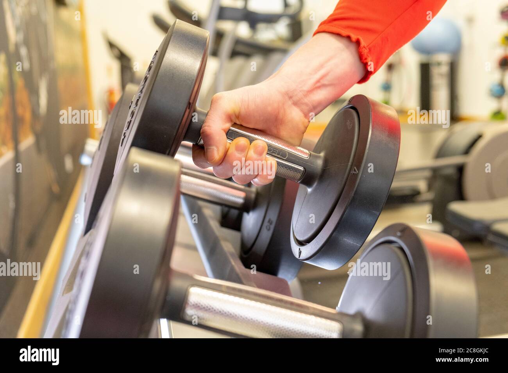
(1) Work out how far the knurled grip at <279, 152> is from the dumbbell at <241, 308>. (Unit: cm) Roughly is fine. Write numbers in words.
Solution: Twenty centimetres.
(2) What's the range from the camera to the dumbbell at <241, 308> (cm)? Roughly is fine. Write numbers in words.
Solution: Fifty-three centimetres.
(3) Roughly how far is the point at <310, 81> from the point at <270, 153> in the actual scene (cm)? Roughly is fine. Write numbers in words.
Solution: Twelve centimetres.
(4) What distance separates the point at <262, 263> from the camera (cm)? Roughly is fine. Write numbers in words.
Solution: Eighty centimetres.
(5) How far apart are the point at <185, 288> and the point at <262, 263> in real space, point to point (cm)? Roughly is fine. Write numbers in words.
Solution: Twenty-nine centimetres.
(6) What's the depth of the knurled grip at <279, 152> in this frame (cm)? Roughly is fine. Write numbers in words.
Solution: Sixty-nine centimetres.
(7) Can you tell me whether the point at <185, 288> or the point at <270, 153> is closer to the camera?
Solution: The point at <185, 288>.
